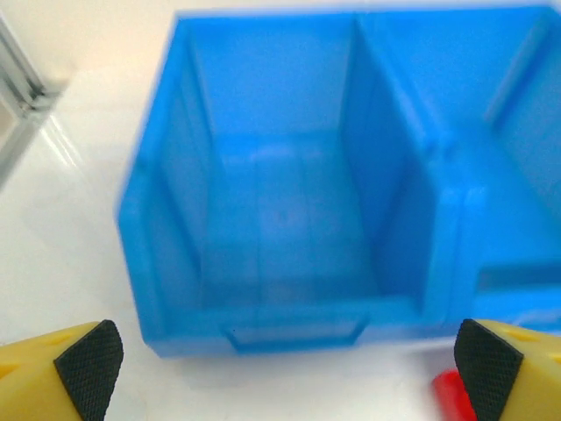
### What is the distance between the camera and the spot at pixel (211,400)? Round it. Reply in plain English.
Seen from the camera, the spot at pixel (211,400) lies at a depth of 8 inches.

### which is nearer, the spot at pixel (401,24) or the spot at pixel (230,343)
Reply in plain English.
Depth-wise, of the spot at pixel (401,24) and the spot at pixel (230,343), the nearer is the spot at pixel (230,343).

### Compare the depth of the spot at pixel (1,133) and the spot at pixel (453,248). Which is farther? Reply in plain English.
Of the pair the spot at pixel (1,133) and the spot at pixel (453,248), the one farther out is the spot at pixel (1,133).

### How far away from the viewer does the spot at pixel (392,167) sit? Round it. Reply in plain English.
The z-distance from the camera to the spot at pixel (392,167) is 8 inches.

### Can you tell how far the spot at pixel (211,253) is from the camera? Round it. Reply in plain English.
Measured from the camera, the spot at pixel (211,253) is 10 inches away.

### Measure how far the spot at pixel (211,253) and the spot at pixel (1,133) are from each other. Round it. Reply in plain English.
The Euclidean distance from the spot at pixel (211,253) to the spot at pixel (1,133) measures 14 inches.

